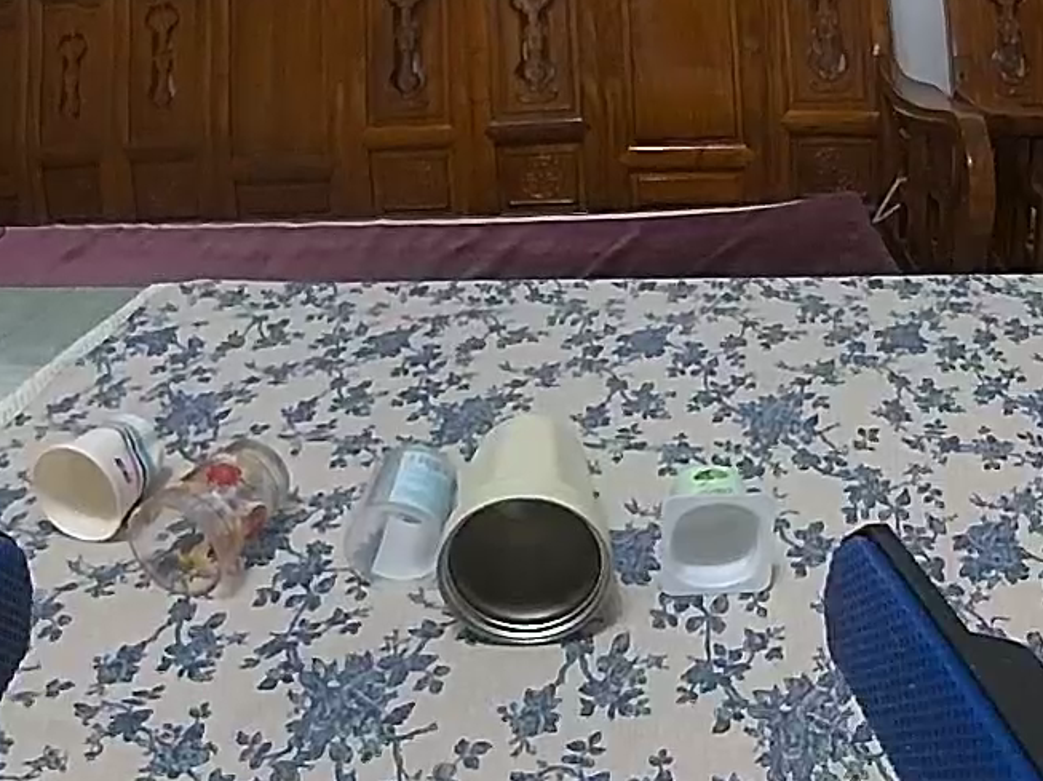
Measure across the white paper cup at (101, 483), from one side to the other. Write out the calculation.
Real size ≈ 7.1 cm
Edges: (81, 430), (119, 529)
Size in the image = √((119 - 81)² + (529 - 430)²) = 106 px
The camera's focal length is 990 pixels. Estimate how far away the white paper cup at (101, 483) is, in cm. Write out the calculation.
Distance = focal length × real size / size in the image = 990 × 7.1 / 106 = 66.3 cm
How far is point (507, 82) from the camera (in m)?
1.637
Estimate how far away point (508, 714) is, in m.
0.449
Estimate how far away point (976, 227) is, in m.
0.933
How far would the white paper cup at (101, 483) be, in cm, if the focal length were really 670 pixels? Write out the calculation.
Distance = focal length × real size / size in the image = 670 × 7.1 / 106 = 44.9 cm
